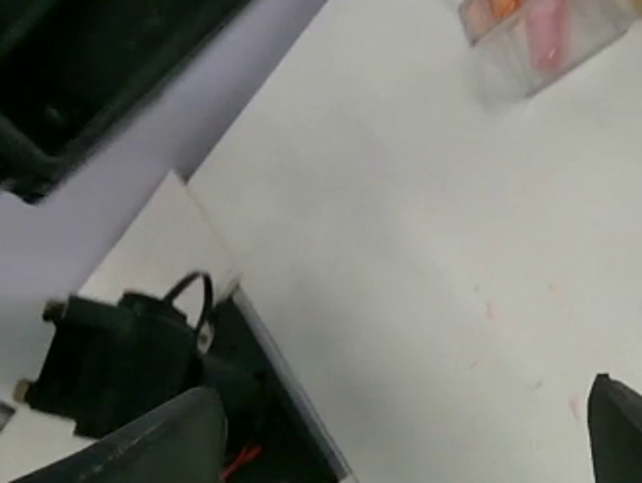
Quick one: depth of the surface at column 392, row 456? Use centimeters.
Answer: The camera is 43.6 cm from the surface at column 392, row 456.
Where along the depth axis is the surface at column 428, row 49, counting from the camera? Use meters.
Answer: Estimated at 0.563 m.
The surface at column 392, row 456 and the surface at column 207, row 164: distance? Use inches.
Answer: Just about 14.2 in.
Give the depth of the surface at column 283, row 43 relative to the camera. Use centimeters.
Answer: It's 72.0 cm away.
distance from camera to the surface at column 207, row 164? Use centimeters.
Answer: That's 70.8 cm.
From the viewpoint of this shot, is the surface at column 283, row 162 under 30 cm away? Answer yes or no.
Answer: No
